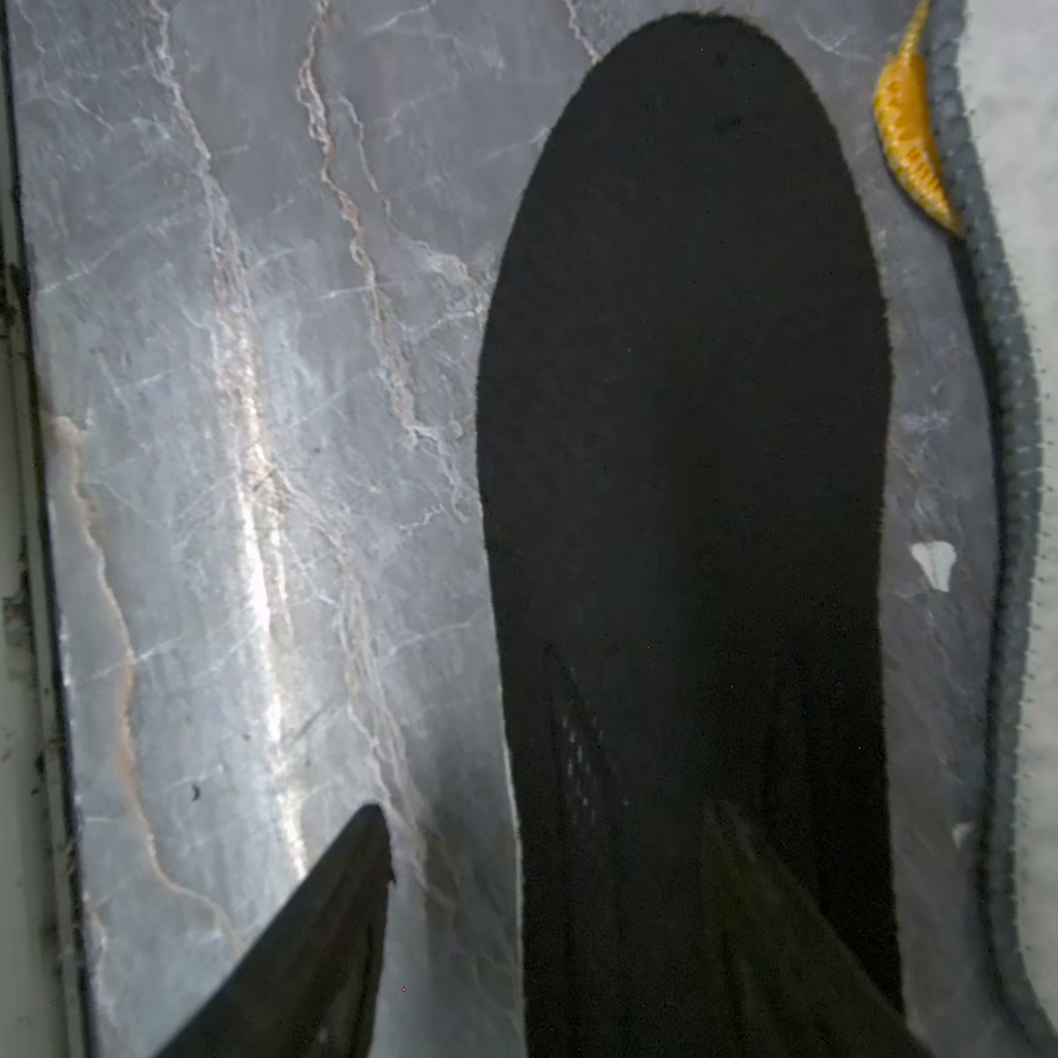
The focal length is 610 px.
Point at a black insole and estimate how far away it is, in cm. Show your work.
Pixel: (683, 390)
Edges: (486, 537), (879, 532)
Span in pixels = √((879 − 486)² + (537 − 532)²) = 393 px
True span ≈ 7.8 cm
Depth = focal length × true span / span in pixels = 610 × 7.8 / 393 = 12.1 cm
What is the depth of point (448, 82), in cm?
12.8
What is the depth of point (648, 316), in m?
0.122
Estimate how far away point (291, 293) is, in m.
0.121
